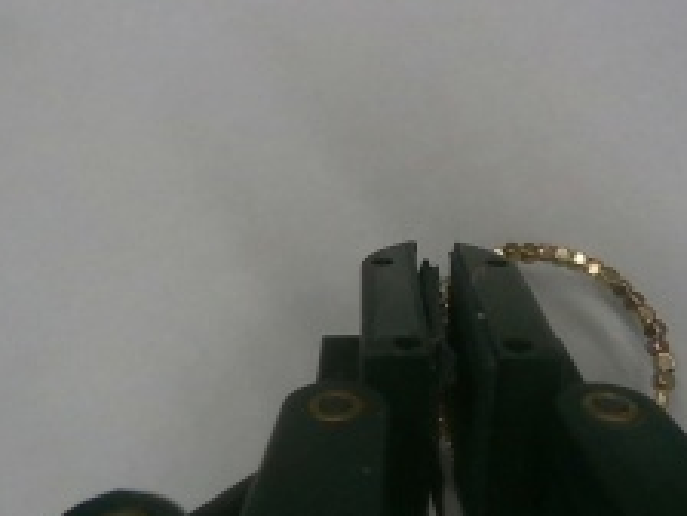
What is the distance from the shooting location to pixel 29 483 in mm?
110

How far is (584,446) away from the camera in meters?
0.062

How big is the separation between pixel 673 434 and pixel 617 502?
0.013 meters

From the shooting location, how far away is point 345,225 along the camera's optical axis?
0.130 m

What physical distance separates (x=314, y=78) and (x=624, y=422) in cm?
10.4

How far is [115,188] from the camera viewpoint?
13.4 cm

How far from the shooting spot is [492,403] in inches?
2.85

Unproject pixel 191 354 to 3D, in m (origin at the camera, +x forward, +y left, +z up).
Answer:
(0.119, 0.027, -0.017)

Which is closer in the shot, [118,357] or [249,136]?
[118,357]

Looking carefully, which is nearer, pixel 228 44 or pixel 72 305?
pixel 72 305

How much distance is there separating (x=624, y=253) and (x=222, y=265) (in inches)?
3.04

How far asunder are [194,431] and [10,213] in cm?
5.8

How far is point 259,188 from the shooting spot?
134 mm

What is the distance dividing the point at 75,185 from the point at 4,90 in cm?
3.1

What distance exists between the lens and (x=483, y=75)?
146mm

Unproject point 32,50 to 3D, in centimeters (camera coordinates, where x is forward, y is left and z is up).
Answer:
(15.0, 6.9, 4.6)

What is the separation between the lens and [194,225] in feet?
0.429

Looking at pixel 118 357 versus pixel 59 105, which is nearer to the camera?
pixel 118 357

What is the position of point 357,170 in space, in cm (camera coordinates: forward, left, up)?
(13.6, -0.3, 1.8)

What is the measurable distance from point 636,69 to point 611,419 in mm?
107

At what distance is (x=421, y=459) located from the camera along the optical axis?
76mm
